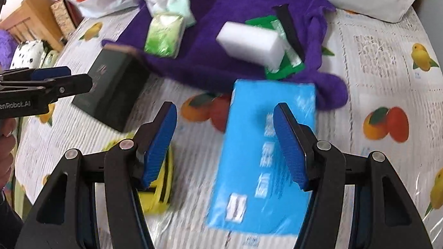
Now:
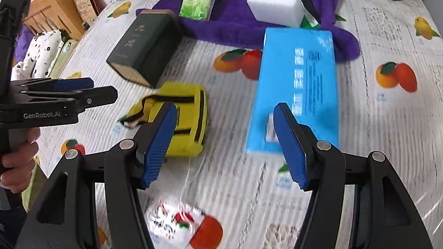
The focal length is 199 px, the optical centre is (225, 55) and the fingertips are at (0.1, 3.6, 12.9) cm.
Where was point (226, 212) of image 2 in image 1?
out of view
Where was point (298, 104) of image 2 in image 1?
[263, 185]
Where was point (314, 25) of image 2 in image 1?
[296, 65]
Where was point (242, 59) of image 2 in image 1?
[211, 105]
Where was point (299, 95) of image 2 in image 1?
[267, 175]
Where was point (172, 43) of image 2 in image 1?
[138, 81]
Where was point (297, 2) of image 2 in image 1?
[276, 42]
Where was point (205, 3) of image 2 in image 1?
[172, 35]
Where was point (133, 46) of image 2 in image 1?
[94, 91]
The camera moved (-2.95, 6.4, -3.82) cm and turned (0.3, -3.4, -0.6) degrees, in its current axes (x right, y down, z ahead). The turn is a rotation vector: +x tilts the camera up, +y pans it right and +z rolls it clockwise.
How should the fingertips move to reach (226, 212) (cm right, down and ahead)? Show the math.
Match in image 1: out of view, so can't triangulate
Estimated depth: about 16.7 cm
Right of the camera: about 0.1 cm
Down from the camera: about 17.3 cm
From the fingertips = (right, down, depth) - fingertips = (0.1, 17.3, 16.7) - (0.1, 3.6, 12.9) = (0.0, 13.7, 3.8) cm
Would closing now pinch that exact spot? no
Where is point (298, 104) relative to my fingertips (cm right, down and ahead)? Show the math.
Match in image 1: (263, 185)
Lens distortion: too large to triangulate
Estimated depth: about 17.5 cm
Right of the camera: about 6.9 cm
Down from the camera: about 4.7 cm
From the fingertips = (right, down, depth) - fingertips = (6.9, 4.7, 17.5) - (0.1, 3.6, 12.9) = (6.8, 1.1, 4.6) cm
Would closing now pinch that exact spot? no
